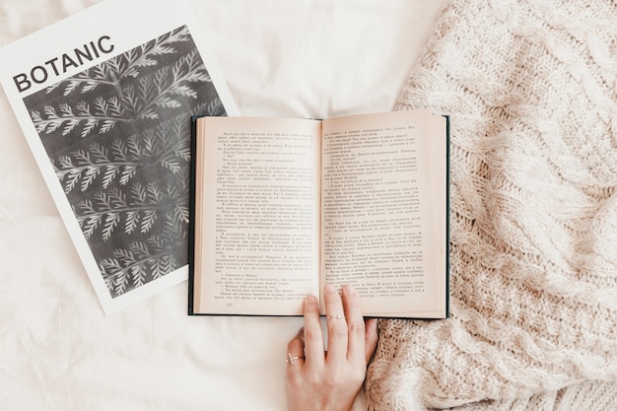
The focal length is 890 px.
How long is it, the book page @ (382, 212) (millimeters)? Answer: around 204 mm
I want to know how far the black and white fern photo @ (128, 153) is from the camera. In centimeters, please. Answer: It's 92.4 cm away.
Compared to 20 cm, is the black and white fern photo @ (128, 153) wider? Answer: No.
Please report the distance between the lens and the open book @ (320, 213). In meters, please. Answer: It's 0.912 m away.
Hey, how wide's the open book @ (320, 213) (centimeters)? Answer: That'd be about 26.0 cm.
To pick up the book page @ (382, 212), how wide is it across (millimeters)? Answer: It measures about 124 mm.
